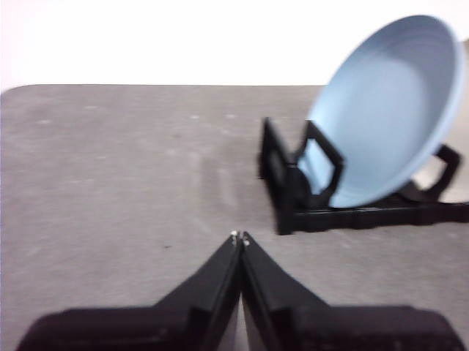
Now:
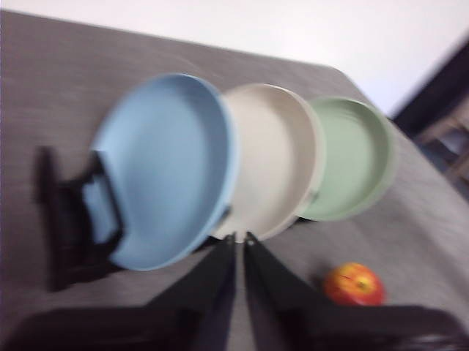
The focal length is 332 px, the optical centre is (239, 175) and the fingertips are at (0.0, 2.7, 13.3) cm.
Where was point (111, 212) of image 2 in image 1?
[327, 160]
